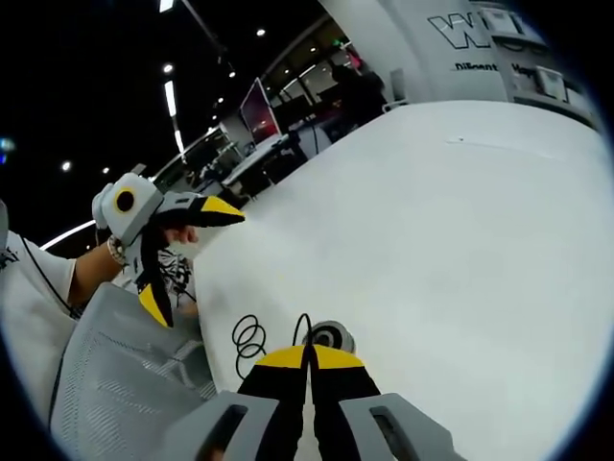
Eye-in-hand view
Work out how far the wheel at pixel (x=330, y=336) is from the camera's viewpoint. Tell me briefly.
Maybe 146 mm.

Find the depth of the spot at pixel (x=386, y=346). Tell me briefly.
Depth: 137 mm.

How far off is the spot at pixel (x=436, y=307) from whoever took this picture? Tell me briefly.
Around 136 mm.

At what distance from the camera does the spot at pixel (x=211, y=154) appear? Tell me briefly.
It's about 3206 mm away.

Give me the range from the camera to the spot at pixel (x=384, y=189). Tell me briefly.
I'd say 298 mm.

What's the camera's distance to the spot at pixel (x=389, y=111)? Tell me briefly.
Approximately 782 mm.

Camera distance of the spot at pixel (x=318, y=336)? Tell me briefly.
The depth is 152 mm.

